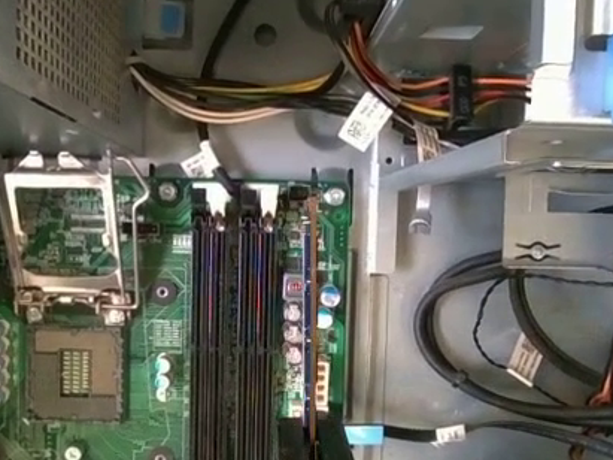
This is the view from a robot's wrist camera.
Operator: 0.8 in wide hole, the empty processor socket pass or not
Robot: No.
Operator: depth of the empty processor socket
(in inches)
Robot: 10.1 in.
